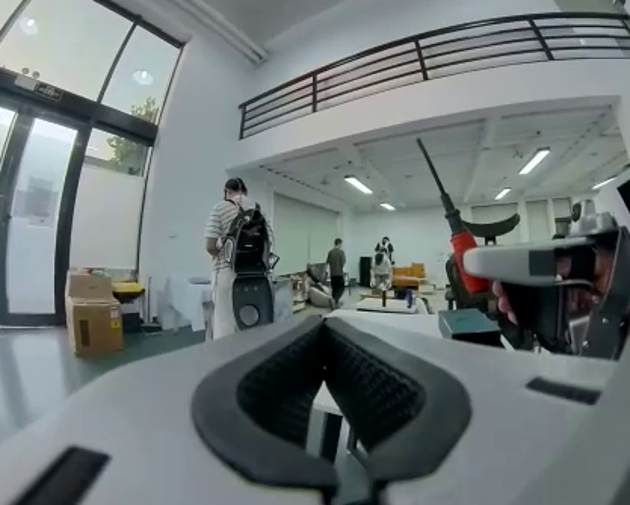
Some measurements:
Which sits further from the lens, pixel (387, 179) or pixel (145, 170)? pixel (387, 179)
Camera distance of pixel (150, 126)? 8.0 feet
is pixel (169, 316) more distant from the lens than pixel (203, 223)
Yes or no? no
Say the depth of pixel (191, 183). 9.8 feet
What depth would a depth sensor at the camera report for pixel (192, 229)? 10.1 feet
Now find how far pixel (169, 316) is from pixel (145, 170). 6.5 feet
